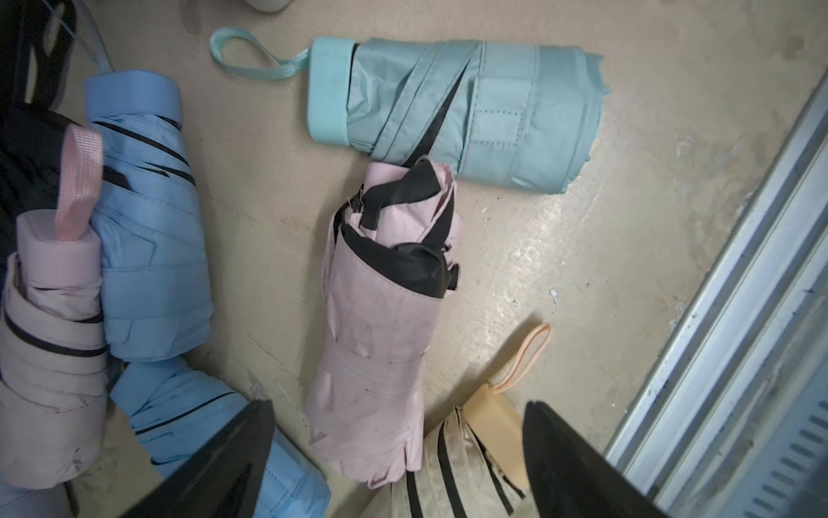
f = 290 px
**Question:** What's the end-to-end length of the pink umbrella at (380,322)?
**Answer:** It measures roughly 6.5 inches.

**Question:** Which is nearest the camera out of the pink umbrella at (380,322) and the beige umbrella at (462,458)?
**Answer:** Looks like the pink umbrella.

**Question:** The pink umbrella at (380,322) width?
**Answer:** About 2.3 inches across.

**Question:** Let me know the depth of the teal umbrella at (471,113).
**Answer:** The camera is 5.9 inches from the teal umbrella at (471,113).

